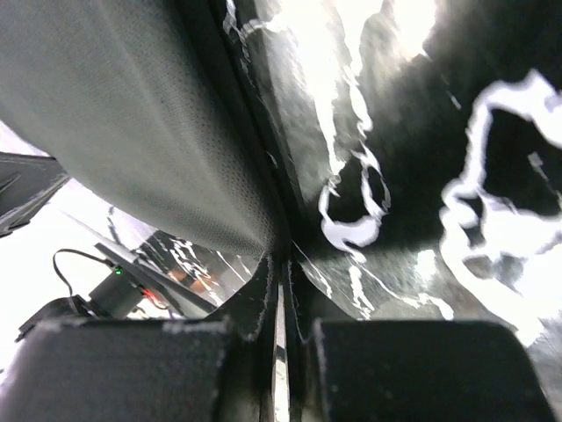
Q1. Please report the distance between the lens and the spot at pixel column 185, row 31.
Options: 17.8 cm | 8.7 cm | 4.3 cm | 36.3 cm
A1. 8.7 cm

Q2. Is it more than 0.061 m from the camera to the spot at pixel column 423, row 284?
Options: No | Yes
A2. Yes

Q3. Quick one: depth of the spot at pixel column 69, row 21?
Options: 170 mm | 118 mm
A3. 118 mm

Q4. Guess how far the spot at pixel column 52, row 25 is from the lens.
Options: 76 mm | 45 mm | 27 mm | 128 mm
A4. 128 mm

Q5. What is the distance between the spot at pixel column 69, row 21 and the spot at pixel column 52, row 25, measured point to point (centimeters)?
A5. 1.7 cm

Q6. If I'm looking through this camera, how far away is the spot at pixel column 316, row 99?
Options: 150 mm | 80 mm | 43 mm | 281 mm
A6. 80 mm

